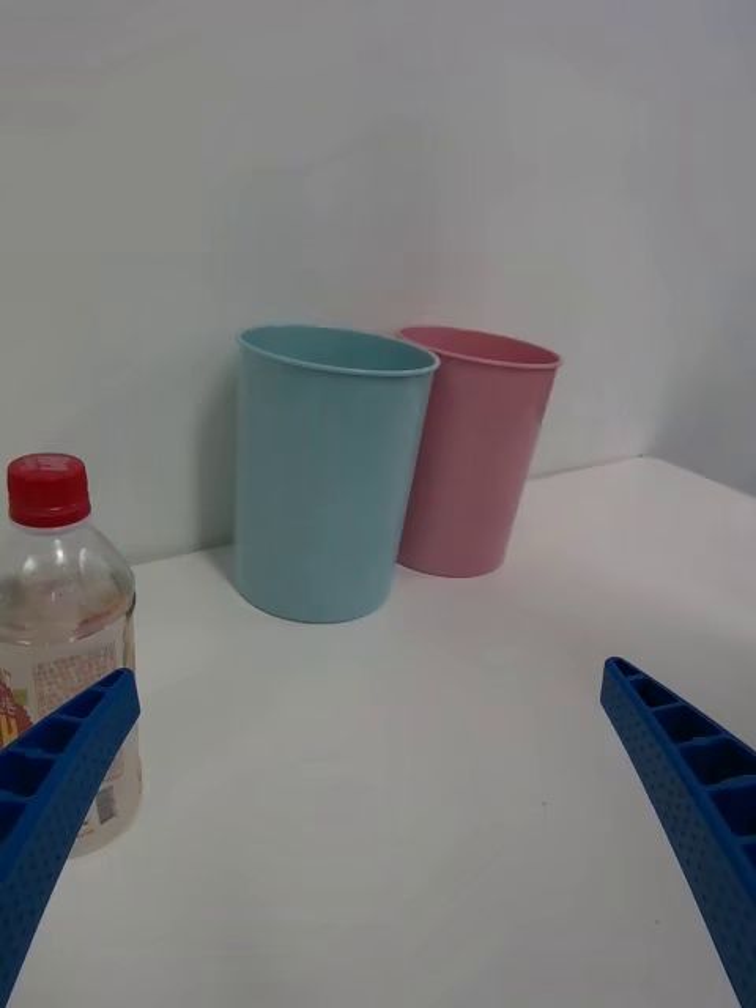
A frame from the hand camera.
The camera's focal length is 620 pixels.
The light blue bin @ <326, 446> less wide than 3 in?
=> nope
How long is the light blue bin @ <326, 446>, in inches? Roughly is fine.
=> roughly 11 in
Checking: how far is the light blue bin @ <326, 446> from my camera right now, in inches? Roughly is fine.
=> roughly 18 in
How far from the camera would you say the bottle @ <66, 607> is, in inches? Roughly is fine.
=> roughly 11 in
